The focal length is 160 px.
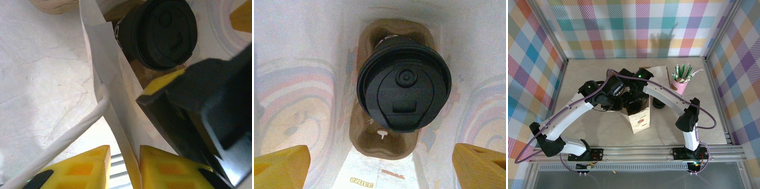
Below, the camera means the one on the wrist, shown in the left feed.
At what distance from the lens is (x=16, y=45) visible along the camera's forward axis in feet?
0.919

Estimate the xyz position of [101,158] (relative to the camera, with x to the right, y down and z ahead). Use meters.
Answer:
(-0.011, 0.030, 0.073)

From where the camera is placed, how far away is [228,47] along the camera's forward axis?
0.184 metres

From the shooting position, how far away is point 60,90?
12.01 inches

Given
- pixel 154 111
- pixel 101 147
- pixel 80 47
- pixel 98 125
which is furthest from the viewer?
pixel 98 125

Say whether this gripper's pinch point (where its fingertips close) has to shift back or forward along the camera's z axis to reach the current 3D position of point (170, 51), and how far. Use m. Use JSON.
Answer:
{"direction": "forward", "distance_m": 0.090}

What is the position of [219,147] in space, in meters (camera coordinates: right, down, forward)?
(0.030, 0.017, 0.049)

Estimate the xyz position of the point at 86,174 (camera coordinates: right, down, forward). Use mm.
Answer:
(-15, 33, 64)

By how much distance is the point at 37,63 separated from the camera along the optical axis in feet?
0.954

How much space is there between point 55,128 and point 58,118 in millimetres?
22

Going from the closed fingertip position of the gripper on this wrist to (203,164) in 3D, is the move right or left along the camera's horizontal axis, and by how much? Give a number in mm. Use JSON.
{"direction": "right", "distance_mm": 36}

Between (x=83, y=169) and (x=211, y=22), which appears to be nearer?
(x=83, y=169)

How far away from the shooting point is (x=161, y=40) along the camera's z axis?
173 mm

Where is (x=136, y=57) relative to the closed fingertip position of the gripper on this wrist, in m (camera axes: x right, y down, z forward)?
(0.015, -0.081, 0.095)

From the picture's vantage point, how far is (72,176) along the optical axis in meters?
0.059

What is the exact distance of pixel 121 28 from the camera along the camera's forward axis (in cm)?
22.7

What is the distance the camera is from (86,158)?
7.3 centimetres

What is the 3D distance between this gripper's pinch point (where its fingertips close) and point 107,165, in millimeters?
13

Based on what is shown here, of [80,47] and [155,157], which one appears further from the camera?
[80,47]

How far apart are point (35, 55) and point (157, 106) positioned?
0.300 meters

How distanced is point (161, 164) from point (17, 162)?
0.355 metres

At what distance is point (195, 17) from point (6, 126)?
0.375 metres

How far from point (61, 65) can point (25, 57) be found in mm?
67

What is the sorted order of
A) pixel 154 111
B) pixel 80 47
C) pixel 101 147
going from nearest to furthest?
pixel 154 111 < pixel 101 147 < pixel 80 47

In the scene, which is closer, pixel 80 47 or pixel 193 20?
pixel 193 20

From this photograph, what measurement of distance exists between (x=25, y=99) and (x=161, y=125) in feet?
1.018

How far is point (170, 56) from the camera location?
7.27 inches
